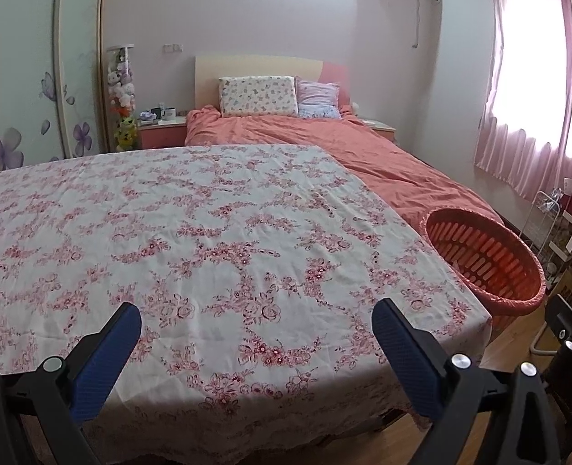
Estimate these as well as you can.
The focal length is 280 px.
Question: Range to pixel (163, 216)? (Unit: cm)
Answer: Roughly 36.3 centimetres

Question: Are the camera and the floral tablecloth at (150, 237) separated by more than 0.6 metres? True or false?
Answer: False

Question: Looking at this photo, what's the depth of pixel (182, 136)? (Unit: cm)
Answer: Roughly 212.3 centimetres

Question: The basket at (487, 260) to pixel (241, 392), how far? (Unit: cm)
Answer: Roughly 58.4 centimetres

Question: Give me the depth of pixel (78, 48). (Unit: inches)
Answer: Roughly 52.3 inches

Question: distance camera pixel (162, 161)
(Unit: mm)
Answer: Roughly 543 millimetres

